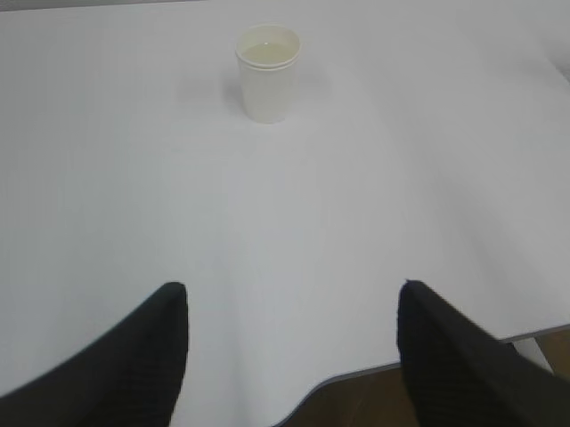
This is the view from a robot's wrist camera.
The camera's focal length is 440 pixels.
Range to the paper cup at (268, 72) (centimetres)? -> It's 43.9 cm away.
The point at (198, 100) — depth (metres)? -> The depth is 0.524 m.
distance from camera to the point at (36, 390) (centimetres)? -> 7.1 cm.
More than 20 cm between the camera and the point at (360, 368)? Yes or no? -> yes
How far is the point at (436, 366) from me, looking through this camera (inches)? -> I'd say 3.7 in.
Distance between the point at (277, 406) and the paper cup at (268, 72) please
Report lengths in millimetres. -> About 302 mm apart.
